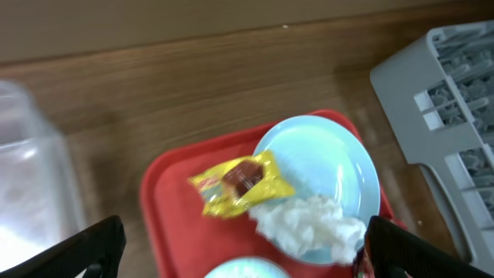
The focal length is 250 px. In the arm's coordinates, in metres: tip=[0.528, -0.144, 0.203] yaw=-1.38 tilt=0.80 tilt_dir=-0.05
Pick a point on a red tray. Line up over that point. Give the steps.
Red tray: pixel (196, 240)
Where the gripper would land: (203, 223)
Error right in the image: about -0.007 m
Error up in the image: about -0.018 m
Image right, in the arm's axes = (cos(yaw), sin(yaw)) = (cos(-1.38), sin(-1.38)) = (0.190, -0.982)
Image up, in the arm's axes = (-sin(yaw), cos(yaw)) = (0.982, 0.190)
Move = error right * image right + error up * image up = -0.007 * (0.190, -0.982) + (-0.018) * (0.982, 0.190) = (-0.019, 0.003) m
Target = tip + move = (0.528, -0.144) + (-0.019, 0.003) = (0.509, -0.141) m
Distance to move = sqrt((-0.019)^2 + 0.003^2) = 0.019 m
Already lined up (within 0.02 m)? 0.019 < 0.02, so yes
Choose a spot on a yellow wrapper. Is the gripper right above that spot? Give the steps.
Yellow wrapper: pixel (242, 182)
Where the gripper would land: (203, 223)
Error right in the image: about 0.032 m
Error up in the image: about 0.039 m
Image right, in the arm's axes = (cos(yaw), sin(yaw)) = (cos(-1.38), sin(-1.38)) = (0.190, -0.982)
Image up, in the arm's axes = (-sin(yaw), cos(yaw)) = (0.982, 0.190)
Move = error right * image right + error up * image up = 0.032 * (0.190, -0.982) + 0.039 * (0.982, 0.190) = (0.044, -0.024) m
Target = tip + move = (0.528, -0.144) + (0.044, -0.024) = (0.572, -0.168) m
Distance to move = sqrt(0.044^2 + (-0.024)^2) = 0.050 m
Lined up (within 0.02 m)? 0.050 >= 0.02, so no
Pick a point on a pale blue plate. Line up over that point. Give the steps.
Pale blue plate: pixel (323, 158)
Where the gripper would land: (203, 223)
Error right in the image: about 0.158 m
Error up in the image: about 0.085 m
Image right, in the arm's axes = (cos(yaw), sin(yaw)) = (cos(-1.38), sin(-1.38)) = (0.190, -0.982)
Image up, in the arm's axes = (-sin(yaw), cos(yaw)) = (0.982, 0.190)
Move = error right * image right + error up * image up = 0.158 * (0.190, -0.982) + 0.085 * (0.982, 0.190) = (0.113, -0.139) m
Target = tip + move = (0.528, -0.144) + (0.113, -0.139) = (0.641, -0.283) m
Distance to move = sqrt(0.113^2 + (-0.139)^2) = 0.179 m
Already lined up (within 0.02 m)? 0.179 >= 0.02, so no
